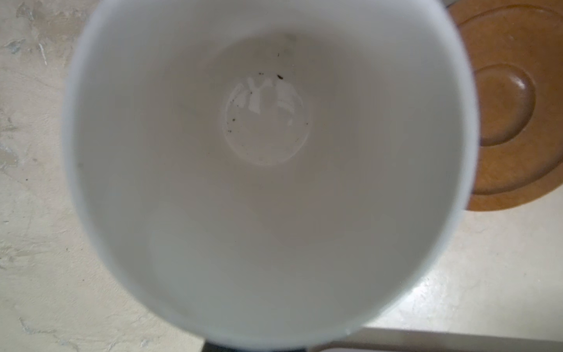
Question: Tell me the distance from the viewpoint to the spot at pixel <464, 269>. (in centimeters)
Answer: Its depth is about 19 cm.

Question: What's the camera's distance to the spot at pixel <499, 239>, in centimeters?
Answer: The depth is 18 cm.

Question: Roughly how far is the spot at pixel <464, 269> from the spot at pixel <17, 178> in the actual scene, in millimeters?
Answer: They're about 316 mm apart.

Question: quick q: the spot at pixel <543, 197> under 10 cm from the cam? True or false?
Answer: False

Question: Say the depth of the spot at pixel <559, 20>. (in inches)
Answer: The depth is 5 in.

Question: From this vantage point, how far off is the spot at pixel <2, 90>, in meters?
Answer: It's 0.16 m away.

